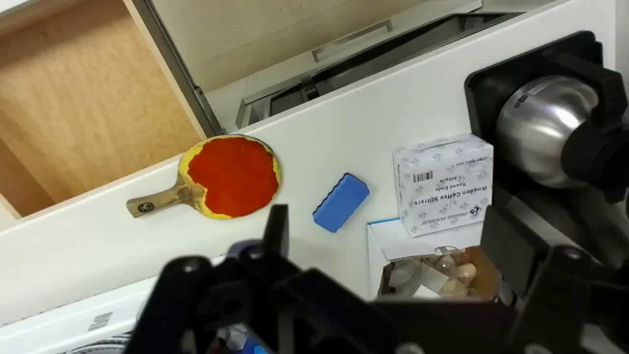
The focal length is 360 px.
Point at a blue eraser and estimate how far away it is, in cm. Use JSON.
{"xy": [341, 202], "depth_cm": 66.2}
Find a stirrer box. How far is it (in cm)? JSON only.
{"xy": [447, 186], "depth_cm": 61.5}
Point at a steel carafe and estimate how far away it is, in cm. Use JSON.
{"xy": [545, 131], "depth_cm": 56.2}
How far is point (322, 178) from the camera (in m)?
0.653
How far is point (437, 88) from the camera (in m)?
0.606
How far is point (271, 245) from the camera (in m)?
0.124
